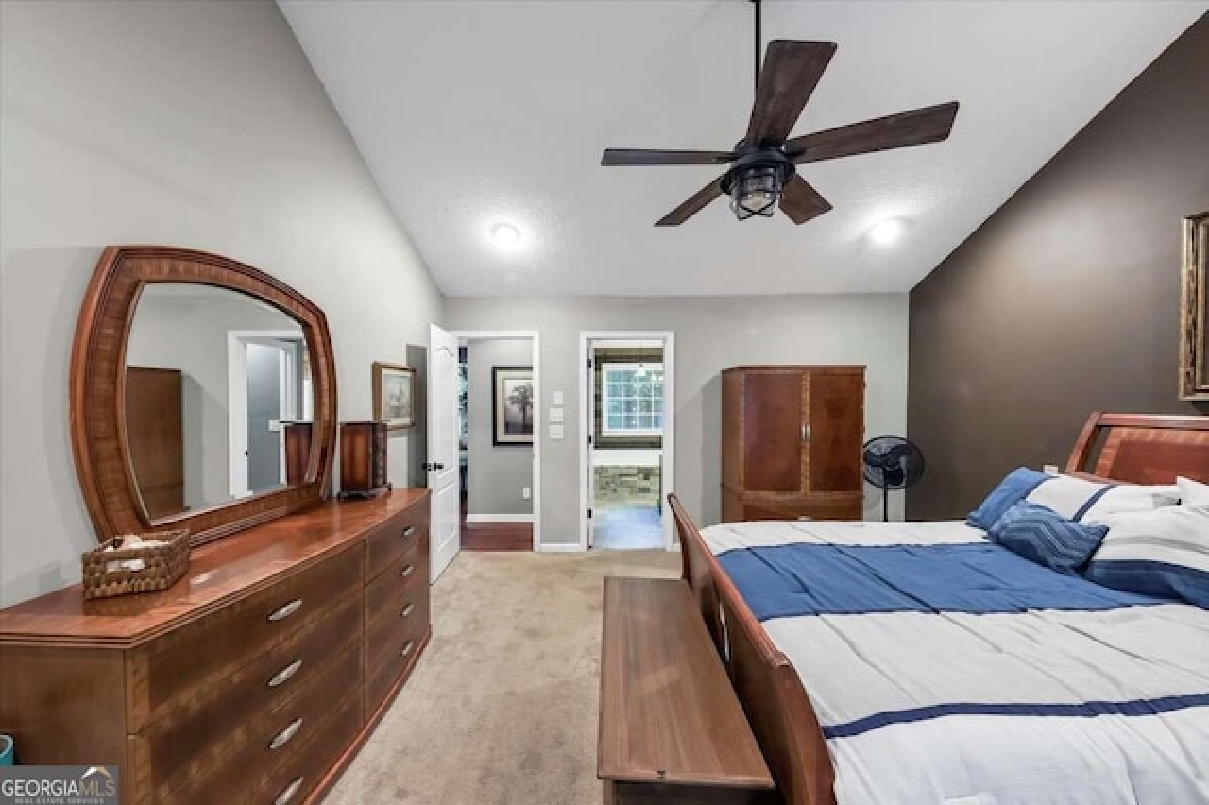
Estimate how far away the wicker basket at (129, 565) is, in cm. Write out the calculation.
Endpoints: (81, 570), (190, 558)
True span ≈ 29.6 cm
Span in the image = √((190 - 81)² + (570 - 558)²) = 110 px
Focal length ≈ 470 px
Distance = focal length · true span / span in the image = 470 · 29.6 / 110 = 126.5 cm
